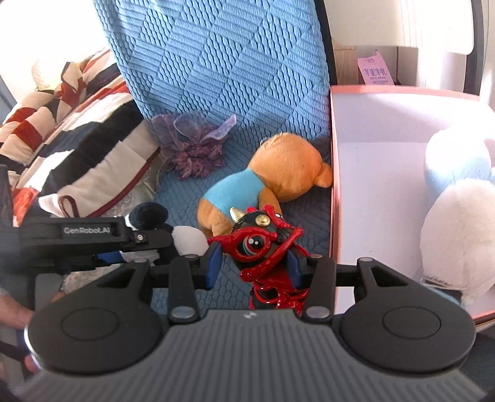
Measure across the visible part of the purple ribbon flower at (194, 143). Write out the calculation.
Real size ≈ 12.7 cm
Edge pixels: (193, 112), (197, 177)
Apparent size = √((197 - 193)² + (177 - 112)²) = 65 px
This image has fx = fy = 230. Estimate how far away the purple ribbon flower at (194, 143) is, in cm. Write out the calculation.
Distance = focal length · real size / apparent size = 230 · 12.7 / 65 = 44.9 cm
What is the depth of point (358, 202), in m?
0.30
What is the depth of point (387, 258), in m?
0.24
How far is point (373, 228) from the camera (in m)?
0.27
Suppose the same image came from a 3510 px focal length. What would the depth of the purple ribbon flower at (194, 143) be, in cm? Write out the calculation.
Distance = focal length · real size / apparent size = 3510 · 12.7 / 65 = 685.8 cm
